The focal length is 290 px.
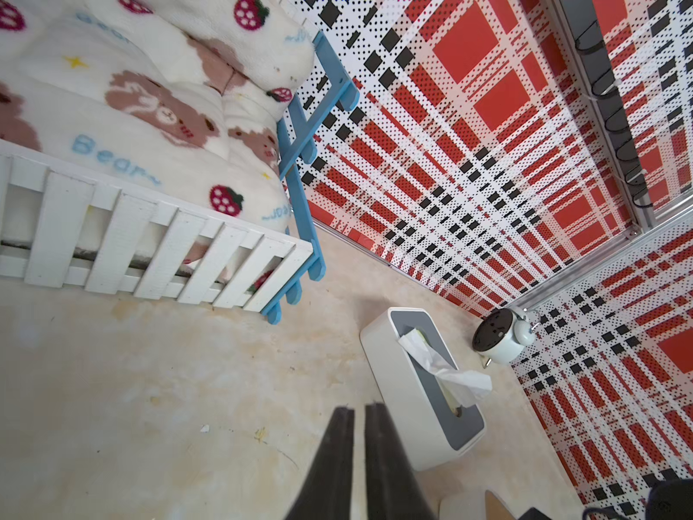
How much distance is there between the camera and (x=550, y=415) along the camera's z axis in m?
0.742

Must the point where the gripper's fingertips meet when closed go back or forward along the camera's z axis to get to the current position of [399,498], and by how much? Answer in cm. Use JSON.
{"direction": "back", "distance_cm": 3.6}

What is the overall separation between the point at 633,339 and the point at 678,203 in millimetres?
321

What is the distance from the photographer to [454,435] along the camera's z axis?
33.7cm

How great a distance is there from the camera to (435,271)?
0.754m

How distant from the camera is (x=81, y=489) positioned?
0.174m

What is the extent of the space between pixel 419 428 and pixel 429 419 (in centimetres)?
1.8

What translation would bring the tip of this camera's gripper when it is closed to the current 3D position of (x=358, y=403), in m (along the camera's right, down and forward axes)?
(0.011, 0.110, 0.253)

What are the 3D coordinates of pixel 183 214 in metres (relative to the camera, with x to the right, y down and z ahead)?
(-0.112, -0.030, 0.205)

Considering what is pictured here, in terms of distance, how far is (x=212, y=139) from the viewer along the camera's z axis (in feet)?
0.927

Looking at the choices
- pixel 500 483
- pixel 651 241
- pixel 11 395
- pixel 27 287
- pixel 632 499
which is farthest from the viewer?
pixel 651 241

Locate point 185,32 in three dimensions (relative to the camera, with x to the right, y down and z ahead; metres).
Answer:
(-0.171, -0.227, 0.316)

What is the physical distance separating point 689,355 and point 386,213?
0.706 metres

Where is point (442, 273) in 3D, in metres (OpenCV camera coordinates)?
(0.252, 0.032, 0.760)

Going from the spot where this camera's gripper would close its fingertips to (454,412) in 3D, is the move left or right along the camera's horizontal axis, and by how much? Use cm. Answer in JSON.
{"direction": "right", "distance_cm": 13.3}

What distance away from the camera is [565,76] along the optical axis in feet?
1.474

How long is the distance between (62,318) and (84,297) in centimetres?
2.1

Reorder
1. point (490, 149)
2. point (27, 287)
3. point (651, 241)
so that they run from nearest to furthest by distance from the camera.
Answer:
1. point (27, 287)
2. point (490, 149)
3. point (651, 241)

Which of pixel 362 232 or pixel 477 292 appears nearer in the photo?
pixel 362 232

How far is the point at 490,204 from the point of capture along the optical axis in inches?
24.63

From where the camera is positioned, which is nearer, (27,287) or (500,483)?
(27,287)

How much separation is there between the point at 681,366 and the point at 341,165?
82.0 cm

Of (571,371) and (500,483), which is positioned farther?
(571,371)

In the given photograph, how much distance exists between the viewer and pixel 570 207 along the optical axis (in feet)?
2.139

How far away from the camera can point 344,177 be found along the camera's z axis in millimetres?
542

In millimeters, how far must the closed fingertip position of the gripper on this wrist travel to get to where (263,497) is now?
194

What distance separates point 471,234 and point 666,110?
1.269ft
